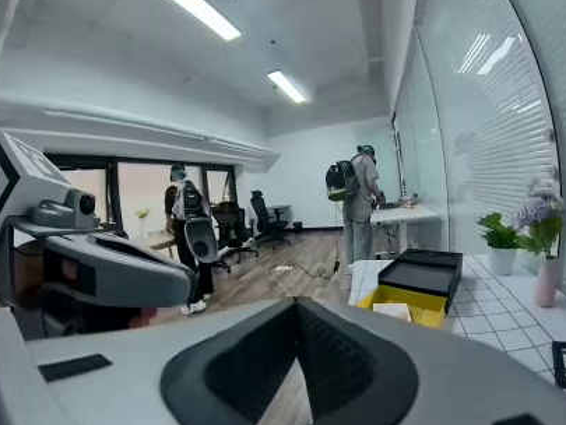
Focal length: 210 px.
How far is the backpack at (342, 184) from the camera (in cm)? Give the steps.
True size ≈ 41.2 cm
Endpoints: (342, 161), (342, 200)
Size in pixels = 200 - 161 = 39 px
Depth = focal length * true size / size in pixels = 210 * 41.2 / 39 = 221.8 cm
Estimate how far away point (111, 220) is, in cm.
224.1
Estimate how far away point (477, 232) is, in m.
0.951
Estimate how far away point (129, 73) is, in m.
2.026
